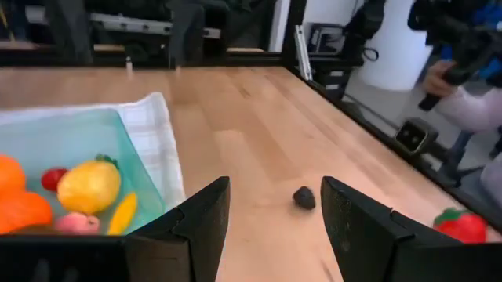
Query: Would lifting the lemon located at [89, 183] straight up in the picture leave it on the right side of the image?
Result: no
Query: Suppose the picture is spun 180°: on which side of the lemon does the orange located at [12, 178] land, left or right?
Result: right
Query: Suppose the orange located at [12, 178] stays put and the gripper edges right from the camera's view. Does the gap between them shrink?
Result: no
